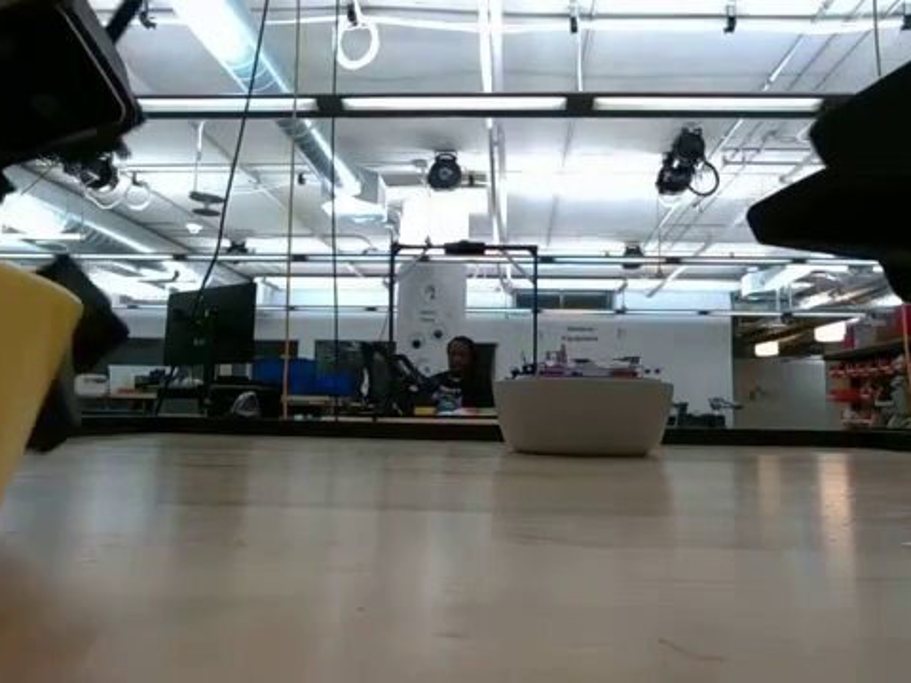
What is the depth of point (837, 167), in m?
0.136
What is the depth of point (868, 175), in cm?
18.3
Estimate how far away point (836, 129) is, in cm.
13.5
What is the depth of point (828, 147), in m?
0.135
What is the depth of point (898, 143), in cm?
13.1
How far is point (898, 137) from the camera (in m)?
0.131
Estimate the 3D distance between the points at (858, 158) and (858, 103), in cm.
1.3
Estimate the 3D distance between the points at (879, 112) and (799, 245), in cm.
5.3
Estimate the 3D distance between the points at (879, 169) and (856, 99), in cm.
1.6
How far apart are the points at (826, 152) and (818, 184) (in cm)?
5.1
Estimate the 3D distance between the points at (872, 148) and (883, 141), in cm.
0.3
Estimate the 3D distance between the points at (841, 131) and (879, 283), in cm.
13.3
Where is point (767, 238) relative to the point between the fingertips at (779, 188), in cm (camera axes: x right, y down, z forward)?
0.5, 1.0, 1.8
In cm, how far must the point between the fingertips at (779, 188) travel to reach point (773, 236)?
2.1
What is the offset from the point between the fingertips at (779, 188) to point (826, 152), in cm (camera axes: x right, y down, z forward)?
0.0, -0.2, -2.3
